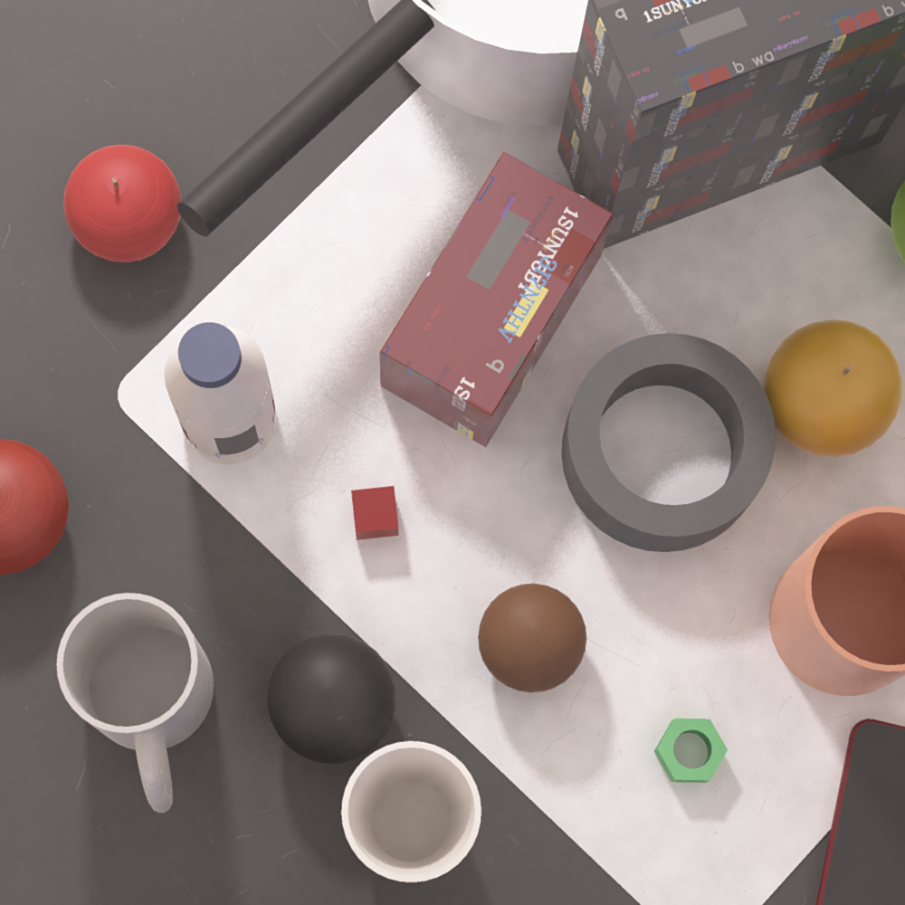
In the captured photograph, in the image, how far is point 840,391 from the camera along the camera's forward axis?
47.36 inches

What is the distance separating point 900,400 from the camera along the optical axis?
1228 millimetres

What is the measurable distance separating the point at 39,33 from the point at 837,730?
1.923 feet

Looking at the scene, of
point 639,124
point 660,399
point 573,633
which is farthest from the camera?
point 660,399

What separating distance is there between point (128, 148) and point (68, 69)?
0.090m

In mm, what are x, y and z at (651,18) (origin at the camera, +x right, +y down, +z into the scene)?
(93, -203, 1085)

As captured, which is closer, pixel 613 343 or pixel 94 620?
pixel 94 620

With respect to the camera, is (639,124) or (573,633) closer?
(639,124)

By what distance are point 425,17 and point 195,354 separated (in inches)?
8.65

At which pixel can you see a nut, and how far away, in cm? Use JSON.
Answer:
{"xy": [709, 738], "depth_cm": 121.3}

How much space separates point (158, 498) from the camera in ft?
4.103

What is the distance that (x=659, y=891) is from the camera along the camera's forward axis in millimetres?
1212

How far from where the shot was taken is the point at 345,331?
127.2cm

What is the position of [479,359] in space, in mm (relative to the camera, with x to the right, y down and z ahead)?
(14, -48, 1192)

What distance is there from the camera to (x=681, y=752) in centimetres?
122.8

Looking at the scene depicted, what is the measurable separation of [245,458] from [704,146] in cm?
29.7

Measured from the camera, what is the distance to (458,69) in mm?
1241

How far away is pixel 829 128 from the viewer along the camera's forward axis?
4.039ft
